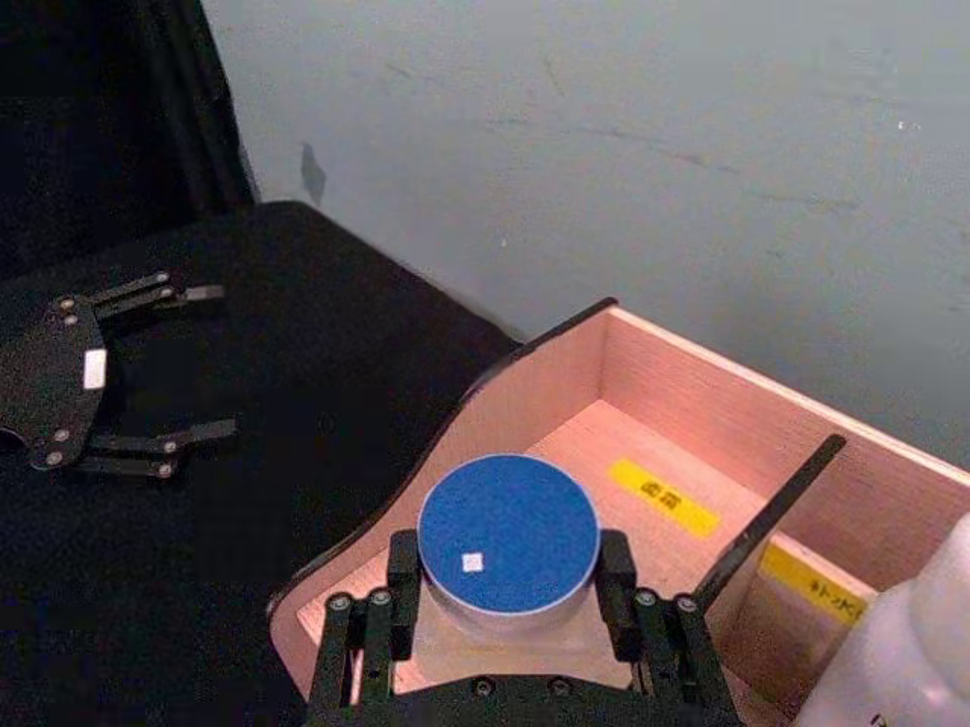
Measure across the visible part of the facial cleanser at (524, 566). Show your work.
Physical size: about 4.0 cm
Edges: (425, 568), (593, 566)
Size in the image = sqrt((593 - 425)^2 + (568 - 566)^2) = 168 px
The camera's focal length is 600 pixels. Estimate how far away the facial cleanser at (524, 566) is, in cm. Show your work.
Distance = focal length * physical size / size in the image = 600 * 4.0 / 168 = 14.3 cm
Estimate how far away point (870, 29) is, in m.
0.22
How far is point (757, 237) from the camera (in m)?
0.29
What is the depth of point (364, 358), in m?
0.49
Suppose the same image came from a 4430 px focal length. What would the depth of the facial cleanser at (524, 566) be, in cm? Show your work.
Distance = focal length * physical size / size in the image = 4430 * 4.0 / 168 = 105.5 cm
